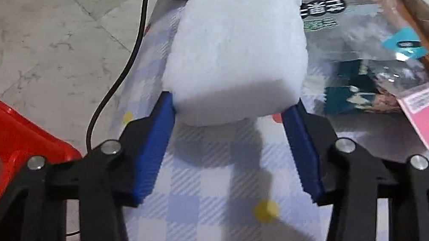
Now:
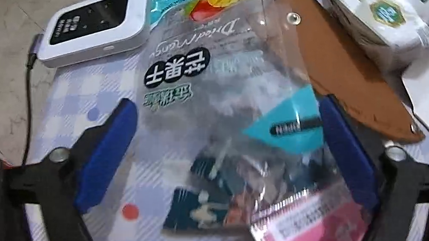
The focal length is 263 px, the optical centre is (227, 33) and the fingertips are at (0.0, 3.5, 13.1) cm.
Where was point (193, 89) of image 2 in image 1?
[338, 20]
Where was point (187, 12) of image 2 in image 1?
out of view
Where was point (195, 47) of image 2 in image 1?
out of view
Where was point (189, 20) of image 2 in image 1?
out of view
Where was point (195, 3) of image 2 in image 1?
out of view
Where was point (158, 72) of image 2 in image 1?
[302, 9]
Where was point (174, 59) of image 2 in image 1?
[315, 2]
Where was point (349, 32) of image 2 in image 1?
[413, 13]
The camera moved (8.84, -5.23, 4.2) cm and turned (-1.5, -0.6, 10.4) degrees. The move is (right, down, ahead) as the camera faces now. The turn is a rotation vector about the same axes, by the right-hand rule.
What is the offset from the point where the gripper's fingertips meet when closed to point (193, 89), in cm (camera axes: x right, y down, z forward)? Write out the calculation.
Same point in image 1: (338, 20)
Lens distortion: small
Corrected for the turn = (338, 20) rotated by (1.5, 0.6, -10.4) degrees = (337, -7)
Disparity in x = 337 - 193 = 144 px
Pixels from centre = 337 - 227 = 110 px
Depth = (focal length * move right - pixels from centre * move ahead) / disparity = (263 * 8.84 - 110 * 4.2) / 144 = (2324.92 - 462) / 144 = 1862.92 / 144 = 12.9 cm
Right of the camera = (x - centre x) * depth / focal length = (193 - 227) * 12.9 / 263 = -1.7 cm
Down from the camera = (y - centre y) * depth / focal length = (89 - 33) * 12.9 / 263 = 2.7 cm
Offset = (right, down, depth) - fingertips = (-1.7, 2.7, 12.9) - (0.0, 3.5, 13.1) = (-1.7, -0.8, -0.2) cm
Would the fingertips close on that exact spot? yes
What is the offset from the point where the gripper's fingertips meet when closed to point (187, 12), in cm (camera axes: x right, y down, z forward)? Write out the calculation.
Same point in image 1: out of view, so can't triangulate
Estimated depth: about 17.3 cm
Right of the camera = (x - centre x) * depth / focal length = (187 - 227) * 17.3 / 263 = -2.6 cm
Down from the camera = (y - centre y) * depth / focal length = (12 - 33) * 17.3 / 263 = -1.4 cm
Offset = (right, down, depth) - fingertips = (-2.6, -1.4, 17.3) - (0.0, 3.5, 13.1) = (-2.6, -4.9, 4.2) cm
Would the fingertips close on that exact spot? no
